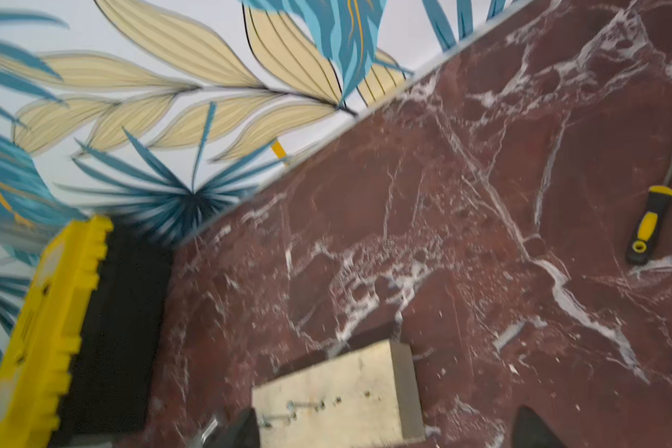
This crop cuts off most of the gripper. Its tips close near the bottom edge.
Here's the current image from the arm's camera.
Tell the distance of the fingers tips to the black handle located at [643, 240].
0.270 meters
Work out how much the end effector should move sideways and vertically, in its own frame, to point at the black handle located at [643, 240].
right by 0.197 meters and down by 0.049 meters
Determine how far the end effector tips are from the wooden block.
0.272 meters
